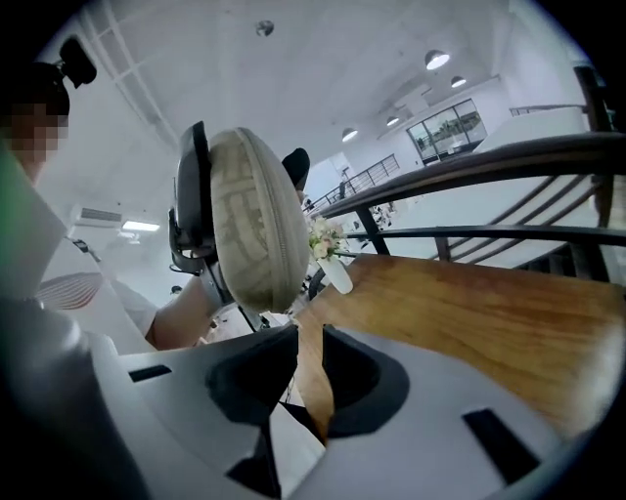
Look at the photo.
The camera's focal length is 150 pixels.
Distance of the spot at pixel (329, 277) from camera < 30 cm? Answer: No.
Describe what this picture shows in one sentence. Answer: A fisheye view from a gripper shows a zippered beige case held up by another gripper near a wooden tabletop, with a dark railing, a white vase of flowers and a bright white interior behind.
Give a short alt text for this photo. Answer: Zippered case held above a wooden table
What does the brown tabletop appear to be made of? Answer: Wood
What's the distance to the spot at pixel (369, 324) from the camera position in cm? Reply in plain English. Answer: In camera coordinates, the spot at pixel (369, 324) has a depth of 41.5 cm.
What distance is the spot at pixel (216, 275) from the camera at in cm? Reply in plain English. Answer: The distance from the camera to the spot at pixel (216, 275) is 13.4 cm.
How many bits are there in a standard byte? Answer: Eight
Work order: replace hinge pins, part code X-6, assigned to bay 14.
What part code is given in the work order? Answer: X-6
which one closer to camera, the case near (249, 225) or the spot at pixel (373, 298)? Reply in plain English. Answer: In the comparison between the case near (249, 225) and the spot at pixel (373, 298), the closer to the camera is the case near (249, 225).
